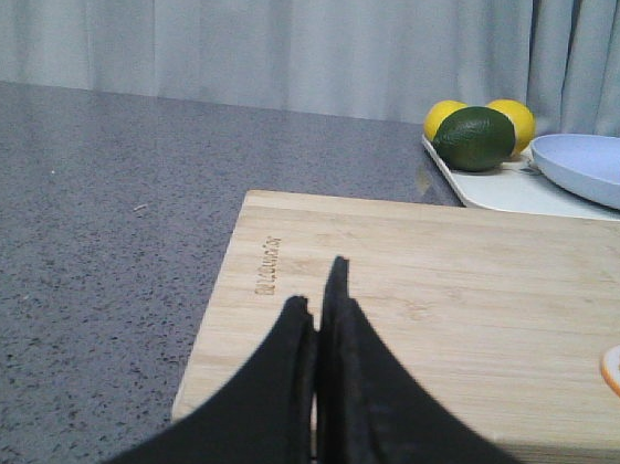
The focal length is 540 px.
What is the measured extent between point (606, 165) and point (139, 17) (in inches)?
24.06

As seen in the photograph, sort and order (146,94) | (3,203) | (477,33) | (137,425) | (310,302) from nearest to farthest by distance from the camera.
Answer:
1. (137,425)
2. (310,302)
3. (3,203)
4. (477,33)
5. (146,94)

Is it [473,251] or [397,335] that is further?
[473,251]

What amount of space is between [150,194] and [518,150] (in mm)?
404

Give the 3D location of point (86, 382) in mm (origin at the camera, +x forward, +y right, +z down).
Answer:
(234, -93, 63)

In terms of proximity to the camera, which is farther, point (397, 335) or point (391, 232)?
point (391, 232)

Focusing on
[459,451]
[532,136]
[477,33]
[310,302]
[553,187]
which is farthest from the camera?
[477,33]

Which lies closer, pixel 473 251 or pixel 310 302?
pixel 310 302

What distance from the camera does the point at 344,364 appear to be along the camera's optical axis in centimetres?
9.3

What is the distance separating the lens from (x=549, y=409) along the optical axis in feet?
0.72

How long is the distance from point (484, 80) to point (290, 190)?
42.0 cm

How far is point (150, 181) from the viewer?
0.46 meters

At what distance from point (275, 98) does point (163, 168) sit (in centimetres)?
31.0

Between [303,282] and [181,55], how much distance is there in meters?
0.55

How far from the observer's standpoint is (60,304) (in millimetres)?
285

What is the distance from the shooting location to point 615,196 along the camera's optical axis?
1.528 ft

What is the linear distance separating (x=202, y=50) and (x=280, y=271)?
52.8cm

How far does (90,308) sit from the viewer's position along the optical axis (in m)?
0.28

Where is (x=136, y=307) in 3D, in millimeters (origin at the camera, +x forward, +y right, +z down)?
(287, -90, 39)

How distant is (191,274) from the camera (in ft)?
1.06

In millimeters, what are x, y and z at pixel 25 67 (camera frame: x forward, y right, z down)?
(751, -387, -224)

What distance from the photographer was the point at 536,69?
0.74 meters

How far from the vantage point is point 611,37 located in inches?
28.81
